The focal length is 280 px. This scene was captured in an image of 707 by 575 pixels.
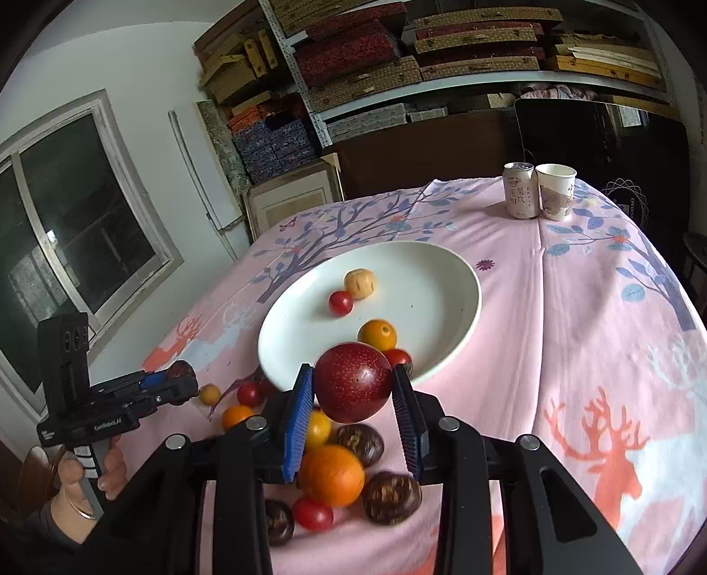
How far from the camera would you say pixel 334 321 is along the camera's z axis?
343mm

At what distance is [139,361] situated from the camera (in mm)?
983

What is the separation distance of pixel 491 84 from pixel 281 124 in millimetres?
1203

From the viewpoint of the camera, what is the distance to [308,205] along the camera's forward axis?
4.590ft

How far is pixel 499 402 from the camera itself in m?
0.19

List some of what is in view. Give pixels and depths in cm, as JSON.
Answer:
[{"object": "red passion fruit", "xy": [353, 382], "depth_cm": 10.8}, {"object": "small yellow fruit", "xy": [210, 393], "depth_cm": 28.7}, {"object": "paper cup", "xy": [556, 191], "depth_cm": 33.0}, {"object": "cherry tomato", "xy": [341, 303], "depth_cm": 32.9}, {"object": "drink can", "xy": [521, 189], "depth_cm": 37.3}]

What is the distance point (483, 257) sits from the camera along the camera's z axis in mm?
354

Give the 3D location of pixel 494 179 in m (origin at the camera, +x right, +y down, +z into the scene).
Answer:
(0.338, -0.264, 0.565)

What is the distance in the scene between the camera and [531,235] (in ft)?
1.17

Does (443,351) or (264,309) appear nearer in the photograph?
(443,351)

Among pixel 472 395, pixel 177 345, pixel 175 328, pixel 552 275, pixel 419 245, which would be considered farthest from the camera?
pixel 175 328

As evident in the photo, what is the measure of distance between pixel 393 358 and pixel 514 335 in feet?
0.41

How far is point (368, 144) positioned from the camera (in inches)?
46.62

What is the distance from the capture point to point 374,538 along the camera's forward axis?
0.429ft

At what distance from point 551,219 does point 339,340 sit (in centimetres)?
39.8

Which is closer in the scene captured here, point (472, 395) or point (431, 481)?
point (431, 481)

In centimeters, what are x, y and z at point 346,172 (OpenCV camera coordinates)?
(-3.3, -57.7, 129.3)

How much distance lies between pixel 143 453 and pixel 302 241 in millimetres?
536
